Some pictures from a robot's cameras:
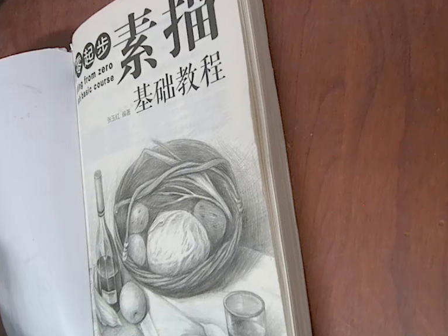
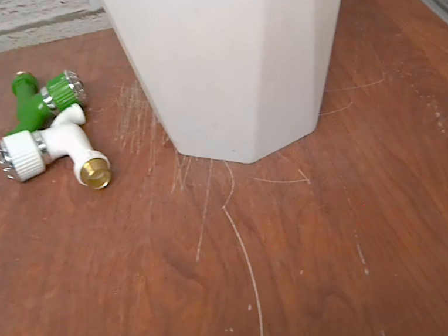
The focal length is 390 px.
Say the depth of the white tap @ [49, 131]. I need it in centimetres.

34.0

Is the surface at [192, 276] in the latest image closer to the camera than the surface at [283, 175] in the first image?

no

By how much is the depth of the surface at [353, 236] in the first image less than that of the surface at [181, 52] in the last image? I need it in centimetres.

5.2

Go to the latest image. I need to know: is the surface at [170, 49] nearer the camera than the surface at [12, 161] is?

yes

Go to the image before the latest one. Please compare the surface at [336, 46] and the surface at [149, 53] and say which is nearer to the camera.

surface at [336, 46]

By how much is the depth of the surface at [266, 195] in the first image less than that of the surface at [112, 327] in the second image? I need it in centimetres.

3.3

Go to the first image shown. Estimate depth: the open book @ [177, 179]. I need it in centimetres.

24.9

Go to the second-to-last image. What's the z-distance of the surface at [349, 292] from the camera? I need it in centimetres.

20.4

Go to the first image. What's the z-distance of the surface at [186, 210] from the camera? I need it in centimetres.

24.4

